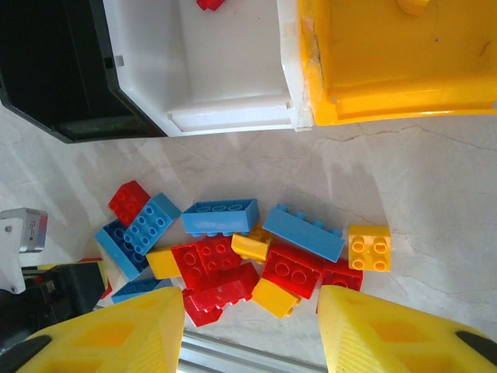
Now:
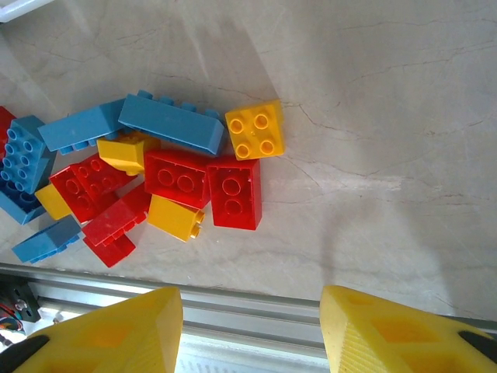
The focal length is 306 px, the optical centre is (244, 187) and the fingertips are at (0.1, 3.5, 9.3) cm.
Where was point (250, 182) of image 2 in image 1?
[359, 287]
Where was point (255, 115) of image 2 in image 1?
[376, 242]
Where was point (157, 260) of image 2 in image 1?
[240, 325]
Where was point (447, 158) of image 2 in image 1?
out of view
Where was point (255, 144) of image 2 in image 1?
[368, 260]
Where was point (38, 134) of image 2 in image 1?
[173, 215]
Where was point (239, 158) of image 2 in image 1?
[353, 268]
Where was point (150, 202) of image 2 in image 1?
[257, 283]
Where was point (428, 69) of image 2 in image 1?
out of view
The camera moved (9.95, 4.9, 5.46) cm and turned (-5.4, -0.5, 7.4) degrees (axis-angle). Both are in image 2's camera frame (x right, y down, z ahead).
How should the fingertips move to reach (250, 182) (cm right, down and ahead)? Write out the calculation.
In image 1: (359, 287)
Lens distortion: small
Corrected for the turn = (359, 287) rotated by (5.4, 0.5, -7.4) degrees = (369, 241)
Shift in x = 369 - 250 = 119 px
Pixels from centre = 369 - 244 = 125 px
Depth = (focal length * move right - pixels from centre * move ahead) / shift = (306 * 9.95 - 125 * 5.46) / 119 = (3044.7 - 682.5) / 119 = 2362.2 / 119 = 19.9 cm
Right of the camera = (x - centre x) * depth / focal length = (250 - 244) * 19.9 / 306 = 0.4 cm
Down from the camera = (y - centre y) * depth / focal length = (182 - 187) * 19.9 / 306 = -0.3 cm
From the fingertips = (right, down, depth) - fingertips = (0.4, -0.3, 19.9) - (0.1, 3.5, 9.3) = (0.3, -3.8, 10.6) cm
If I closed now, would that point be between the fingertips? no
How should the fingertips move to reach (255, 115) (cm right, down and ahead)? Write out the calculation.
In image 1: (376, 242)
Lens distortion: small
Corrected for the turn = (376, 242) rotated by (5.4, 0.5, -7.4) degrees = (382, 195)
Shift in x = 382 - 255 = 127 px
Pixels from centre = 382 - 244 = 138 px
Depth = (focal length * move right - pixels from centre * move ahead) / shift = (306 * 9.95 - 138 * 5.46) / 127 = (3044.7 - 753.48) / 127 = 2291.22 / 127 = 18.0 cm
Right of the camera = (x - centre x) * depth / focal length = (255 - 244) * 18.0 / 306 = 0.6 cm
Down from the camera = (y - centre y) * depth / focal length = (115 - 187) * 18.0 / 306 = -4.2 cm
From the fingertips = (right, down, depth) - fingertips = (0.6, -4.2, 18.0) - (0.1, 3.5, 9.3) = (0.5, -7.7, 8.7) cm
If I closed now, would that point be between the fingertips? no
